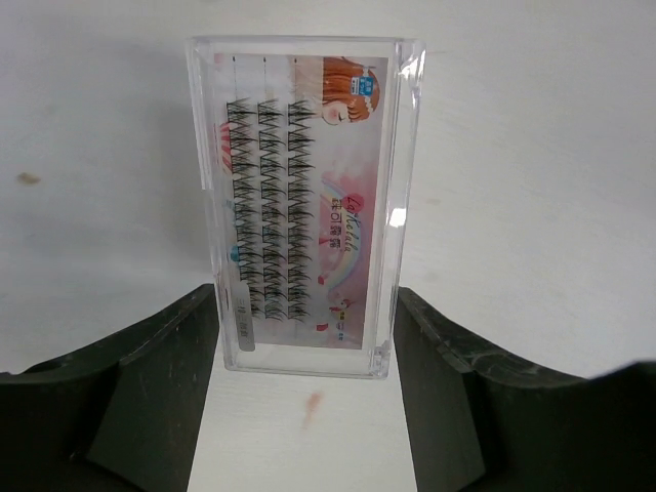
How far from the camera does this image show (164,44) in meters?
0.160

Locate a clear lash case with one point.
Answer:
(302, 205)

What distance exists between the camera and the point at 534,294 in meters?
0.272

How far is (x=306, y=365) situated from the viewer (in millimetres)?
148

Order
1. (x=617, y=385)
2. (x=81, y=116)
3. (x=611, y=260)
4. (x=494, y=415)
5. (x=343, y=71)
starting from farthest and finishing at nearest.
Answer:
(x=611, y=260)
(x=81, y=116)
(x=343, y=71)
(x=494, y=415)
(x=617, y=385)

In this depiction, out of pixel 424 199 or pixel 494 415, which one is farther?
pixel 424 199

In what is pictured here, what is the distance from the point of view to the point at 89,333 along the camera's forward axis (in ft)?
0.635

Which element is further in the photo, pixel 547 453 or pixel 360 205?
pixel 360 205

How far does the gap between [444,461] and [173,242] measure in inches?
5.89

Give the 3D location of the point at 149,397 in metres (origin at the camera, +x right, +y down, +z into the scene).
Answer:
(-0.037, 0.032, 0.086)

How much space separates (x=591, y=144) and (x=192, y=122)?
229mm

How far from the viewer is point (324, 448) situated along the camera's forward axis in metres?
0.267

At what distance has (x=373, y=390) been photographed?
0.260 m

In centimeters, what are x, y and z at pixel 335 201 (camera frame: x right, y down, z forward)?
(0.5, -1.4, 12.0)

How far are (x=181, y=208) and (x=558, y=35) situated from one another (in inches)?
8.29

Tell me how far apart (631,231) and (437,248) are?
15.5cm

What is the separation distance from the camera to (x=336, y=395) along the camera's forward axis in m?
0.253

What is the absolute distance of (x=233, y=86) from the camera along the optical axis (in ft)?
0.350
